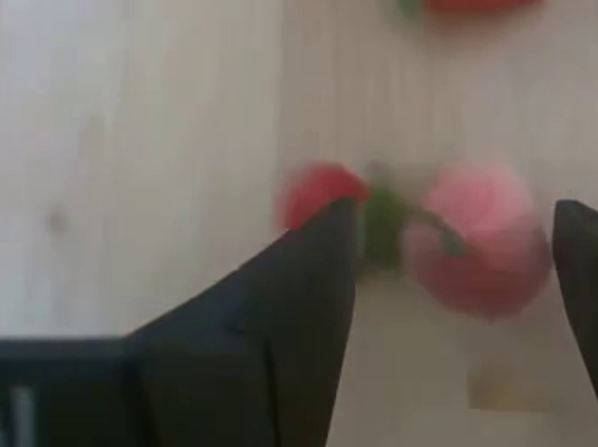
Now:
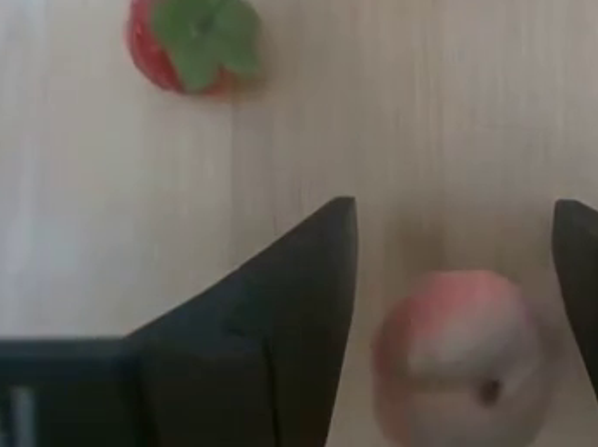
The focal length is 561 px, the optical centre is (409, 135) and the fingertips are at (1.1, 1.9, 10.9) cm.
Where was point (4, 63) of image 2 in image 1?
[76, 157]
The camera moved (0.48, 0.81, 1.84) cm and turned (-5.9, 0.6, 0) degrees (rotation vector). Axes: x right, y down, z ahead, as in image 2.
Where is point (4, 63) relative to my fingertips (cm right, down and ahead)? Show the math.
Match in image 1: (76, 157)
Lens distortion: small
Without the rotation = (76, 157) rotated by (5.9, -0.6, 0) degrees = (68, 99)
Shift in x = 68 - 4 = 64 px
Pixels from centre = 68 - 409 = -341 px
Depth = (focal length * move right - pixels from centre * move ahead) / shift = (561 * 0.48 - (-341) * 1.84) / 64 = (269.28 - (-627.44)) / 64 = 896.72 / 64 = 14.0 cm
Right of the camera ~ -10.3 cm
Down from the camera ~ -1.8 cm
From the fingertips = (right, down, depth) - fingertips = (-10.3, -1.8, 14.0) - (1.1, 1.9, 10.9) = (-11.4, -3.7, 3.1) cm
Would the fingertips close on that exact spot? no
